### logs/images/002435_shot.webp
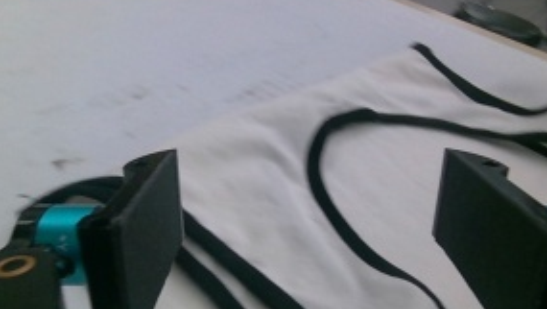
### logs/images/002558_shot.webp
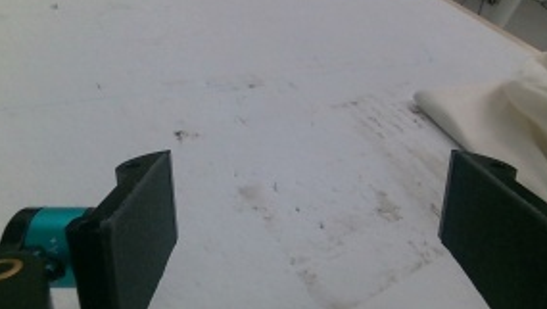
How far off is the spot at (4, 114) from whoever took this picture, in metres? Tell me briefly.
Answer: I'd estimate 0.202 meters.
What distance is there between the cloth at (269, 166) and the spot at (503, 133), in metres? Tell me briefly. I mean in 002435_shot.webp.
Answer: approx 0.183 meters
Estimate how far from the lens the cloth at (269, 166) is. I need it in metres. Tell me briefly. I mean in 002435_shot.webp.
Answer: Roughly 0.233 meters.
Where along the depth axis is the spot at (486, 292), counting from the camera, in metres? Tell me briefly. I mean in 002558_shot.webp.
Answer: That's 0.090 meters.
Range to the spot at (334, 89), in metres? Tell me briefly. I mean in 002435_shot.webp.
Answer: The spot at (334, 89) sits about 0.320 meters away.
